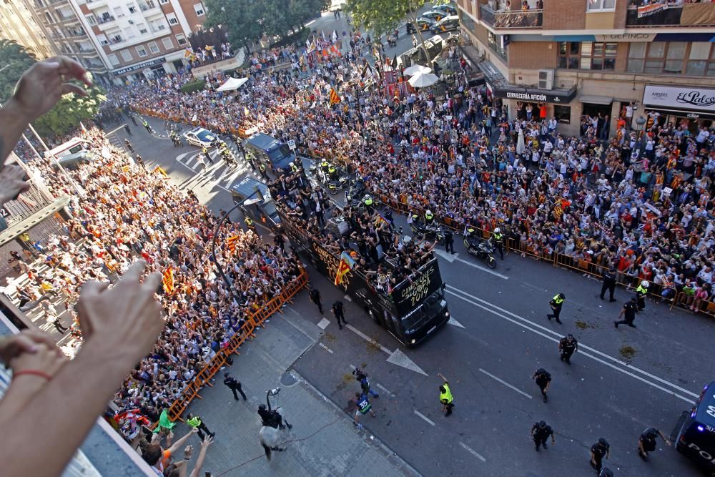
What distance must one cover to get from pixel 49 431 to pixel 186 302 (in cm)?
1925

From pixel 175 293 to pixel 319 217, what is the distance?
7880 millimetres

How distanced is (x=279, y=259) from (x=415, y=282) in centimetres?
837

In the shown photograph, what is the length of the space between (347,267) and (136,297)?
46.8 ft

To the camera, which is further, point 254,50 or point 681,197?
point 254,50

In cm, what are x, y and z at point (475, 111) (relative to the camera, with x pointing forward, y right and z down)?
(2980, 826, -884)

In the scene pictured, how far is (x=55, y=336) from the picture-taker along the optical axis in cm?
2173

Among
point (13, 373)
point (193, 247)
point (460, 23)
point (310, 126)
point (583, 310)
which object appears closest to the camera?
point (13, 373)

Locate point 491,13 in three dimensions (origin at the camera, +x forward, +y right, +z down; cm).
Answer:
(2673, 840, -1411)

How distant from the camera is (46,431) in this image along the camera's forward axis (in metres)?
1.56

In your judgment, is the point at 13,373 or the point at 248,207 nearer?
the point at 13,373

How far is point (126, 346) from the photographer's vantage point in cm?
188

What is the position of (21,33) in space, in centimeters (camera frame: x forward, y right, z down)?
(6844, -5396, -3291)

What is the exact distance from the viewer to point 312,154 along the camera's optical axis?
32.5 m

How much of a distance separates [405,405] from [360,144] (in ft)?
61.0

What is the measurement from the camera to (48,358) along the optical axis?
70.5 inches

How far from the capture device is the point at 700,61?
19.7 m

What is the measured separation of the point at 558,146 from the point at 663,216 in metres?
6.79

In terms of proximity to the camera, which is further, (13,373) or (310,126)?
(310,126)

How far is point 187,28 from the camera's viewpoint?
68.1 m

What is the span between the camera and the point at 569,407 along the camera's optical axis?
13188 millimetres

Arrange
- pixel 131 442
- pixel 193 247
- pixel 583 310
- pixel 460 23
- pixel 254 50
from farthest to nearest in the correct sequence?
pixel 254 50 > pixel 460 23 > pixel 193 247 > pixel 583 310 > pixel 131 442

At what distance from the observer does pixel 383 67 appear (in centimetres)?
4012
